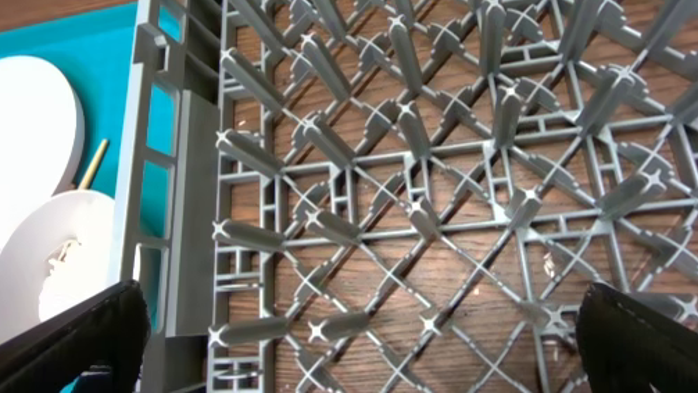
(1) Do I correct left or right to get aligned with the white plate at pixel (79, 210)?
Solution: left
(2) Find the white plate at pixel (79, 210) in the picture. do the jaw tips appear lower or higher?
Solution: lower
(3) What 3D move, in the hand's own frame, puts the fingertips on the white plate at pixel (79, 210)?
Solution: 21.0 centimetres left, 11.4 centimetres down, 20.7 centimetres forward
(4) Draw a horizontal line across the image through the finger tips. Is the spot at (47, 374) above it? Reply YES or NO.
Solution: NO
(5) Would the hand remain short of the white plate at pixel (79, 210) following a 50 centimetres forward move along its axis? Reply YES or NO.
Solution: NO
